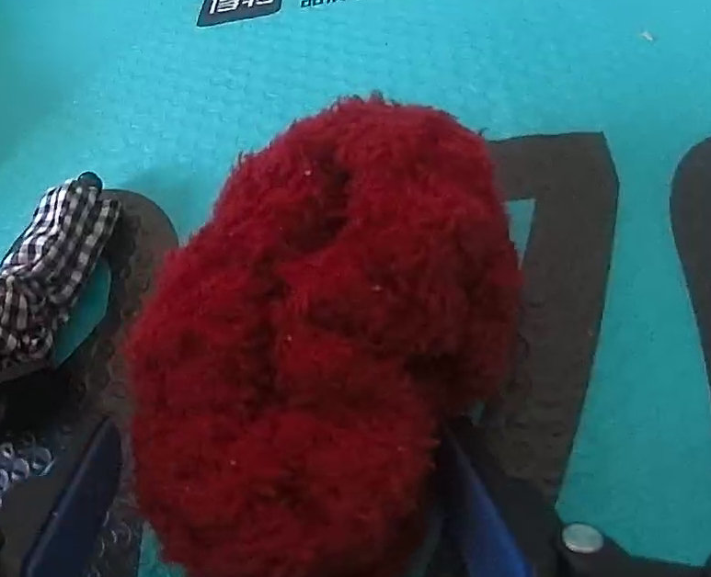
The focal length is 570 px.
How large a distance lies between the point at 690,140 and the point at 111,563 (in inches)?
8.37

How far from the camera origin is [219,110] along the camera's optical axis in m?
0.196

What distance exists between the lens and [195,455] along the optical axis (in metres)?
0.096

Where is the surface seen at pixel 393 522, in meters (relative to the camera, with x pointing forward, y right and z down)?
(0.094, 0.008, 0.041)

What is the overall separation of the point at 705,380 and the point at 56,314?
0.183 meters

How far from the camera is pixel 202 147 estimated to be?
18.8 centimetres

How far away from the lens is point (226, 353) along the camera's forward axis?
0.099 meters

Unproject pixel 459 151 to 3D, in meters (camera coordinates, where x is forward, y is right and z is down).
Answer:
(0.111, 0.021, -0.027)

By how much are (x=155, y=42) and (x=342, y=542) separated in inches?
8.88

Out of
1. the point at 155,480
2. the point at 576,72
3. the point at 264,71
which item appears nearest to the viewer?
the point at 155,480

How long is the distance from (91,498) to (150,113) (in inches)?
6.26

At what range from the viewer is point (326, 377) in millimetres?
97

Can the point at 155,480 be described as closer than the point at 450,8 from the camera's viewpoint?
Yes

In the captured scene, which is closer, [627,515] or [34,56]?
[627,515]

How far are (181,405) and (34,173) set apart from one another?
157mm

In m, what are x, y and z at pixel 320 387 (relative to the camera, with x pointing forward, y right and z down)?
(0.097, -0.006, 0.017)

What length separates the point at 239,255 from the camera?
0.105 meters

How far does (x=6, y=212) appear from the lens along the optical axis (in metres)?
0.193

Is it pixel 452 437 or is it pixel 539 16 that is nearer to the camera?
pixel 452 437

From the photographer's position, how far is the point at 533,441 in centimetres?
12.5

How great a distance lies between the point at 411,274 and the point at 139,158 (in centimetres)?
13.4

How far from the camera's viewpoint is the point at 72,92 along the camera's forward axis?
0.222 meters

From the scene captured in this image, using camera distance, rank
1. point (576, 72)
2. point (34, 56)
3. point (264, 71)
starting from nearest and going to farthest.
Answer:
point (576, 72) < point (264, 71) < point (34, 56)
